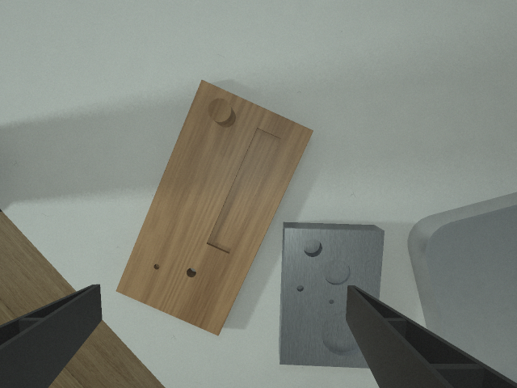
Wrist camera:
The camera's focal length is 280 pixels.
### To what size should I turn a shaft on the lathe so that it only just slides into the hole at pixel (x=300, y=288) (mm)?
Approx. 6 millimeters.

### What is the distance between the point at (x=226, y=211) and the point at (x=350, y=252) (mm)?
Approx. 115 millimeters.

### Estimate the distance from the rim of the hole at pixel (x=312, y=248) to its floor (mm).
Approx. 11 millimeters.

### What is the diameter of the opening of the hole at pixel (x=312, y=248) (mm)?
Approx. 16 millimeters.

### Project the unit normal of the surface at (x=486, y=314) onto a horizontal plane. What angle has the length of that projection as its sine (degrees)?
Approx. 0 deg.

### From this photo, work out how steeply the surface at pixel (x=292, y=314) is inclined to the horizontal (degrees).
Approx. 0 deg.

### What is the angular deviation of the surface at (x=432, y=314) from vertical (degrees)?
Approx. 0 deg.

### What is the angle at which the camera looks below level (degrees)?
Approx. 84 deg.

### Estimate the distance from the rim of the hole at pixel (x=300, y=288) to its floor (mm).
Approx. 4 millimeters.

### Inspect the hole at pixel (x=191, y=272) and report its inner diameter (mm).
Approx. 9 millimeters.

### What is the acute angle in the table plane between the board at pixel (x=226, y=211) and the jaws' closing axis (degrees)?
Approx. 67 deg.

